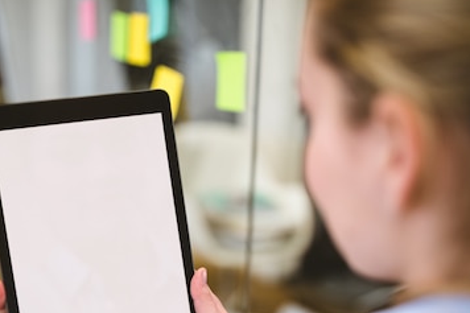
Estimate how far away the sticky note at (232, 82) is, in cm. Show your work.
Edges: (231, 51), (231, 112)
True size ≈ 11.1 cm
Size in the image = 112 - 51 = 61 px
Focal length ≈ 740 px
Depth = focal length · true size / size in the image = 740 · 11.1 / 61 = 134.7 cm
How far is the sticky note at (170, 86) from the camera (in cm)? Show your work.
Edges: (182, 74), (172, 118)
True size ≈ 8.8 cm
Size in the image = √((182 - 172)² + (118 - 74)²) = 45 px
Depth = focal length · true size / size in the image = 740 · 8.8 / 45 = 144.7 cm
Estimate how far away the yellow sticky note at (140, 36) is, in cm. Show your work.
Edges: (141, 12), (138, 66)
True size ≈ 11.3 cm
Size in the image = √((141 - 138)² + (66 - 12)²) = 54 px
Depth = focal length · true size / size in the image = 740 · 11.3 / 54 = 154.9 cm
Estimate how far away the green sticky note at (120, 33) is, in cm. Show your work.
Edges: (119, 10), (117, 60)
True size ≈ 11.4 cm
Size in the image = √((119 - 117)² + (60 - 10)²) = 50 px
Depth = focal length · true size / size in the image = 740 · 11.4 / 50 = 168.7 cm
